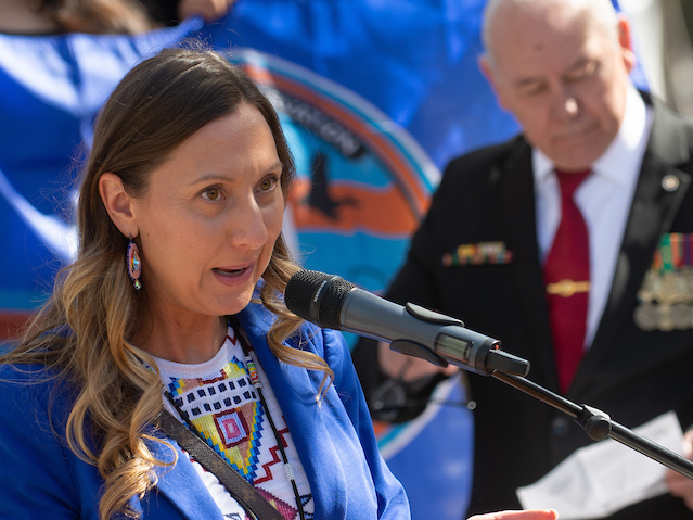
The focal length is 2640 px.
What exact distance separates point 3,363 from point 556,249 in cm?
277

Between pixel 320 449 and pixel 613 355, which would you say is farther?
pixel 613 355

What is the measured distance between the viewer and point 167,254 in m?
4.26

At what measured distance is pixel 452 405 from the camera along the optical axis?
7668mm

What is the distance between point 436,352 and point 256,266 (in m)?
0.60

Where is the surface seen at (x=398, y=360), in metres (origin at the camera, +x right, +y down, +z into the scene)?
(0.13, 0.25, 6.62)

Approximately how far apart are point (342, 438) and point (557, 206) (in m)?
2.45

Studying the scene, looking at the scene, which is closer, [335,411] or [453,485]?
[335,411]

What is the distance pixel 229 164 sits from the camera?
423cm

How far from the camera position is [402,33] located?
28.8 ft

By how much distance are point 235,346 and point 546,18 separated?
219 cm

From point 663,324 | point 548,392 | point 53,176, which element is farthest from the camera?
point 53,176

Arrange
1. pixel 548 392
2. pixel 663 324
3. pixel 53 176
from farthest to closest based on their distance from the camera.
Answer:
pixel 53 176, pixel 663 324, pixel 548 392

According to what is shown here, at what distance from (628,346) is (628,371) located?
7cm

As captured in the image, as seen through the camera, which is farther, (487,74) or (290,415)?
(487,74)

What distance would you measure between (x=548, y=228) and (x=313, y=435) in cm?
256

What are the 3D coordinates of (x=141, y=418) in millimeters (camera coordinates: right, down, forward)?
(-310, 240, 4008)

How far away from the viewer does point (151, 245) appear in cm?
430

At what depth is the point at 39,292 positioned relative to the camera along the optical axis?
793 cm

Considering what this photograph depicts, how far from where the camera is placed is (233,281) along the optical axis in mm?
4271

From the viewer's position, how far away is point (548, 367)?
648cm

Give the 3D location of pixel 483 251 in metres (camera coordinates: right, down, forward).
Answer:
(0.35, -0.02, 6.78)

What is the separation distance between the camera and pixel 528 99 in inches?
259
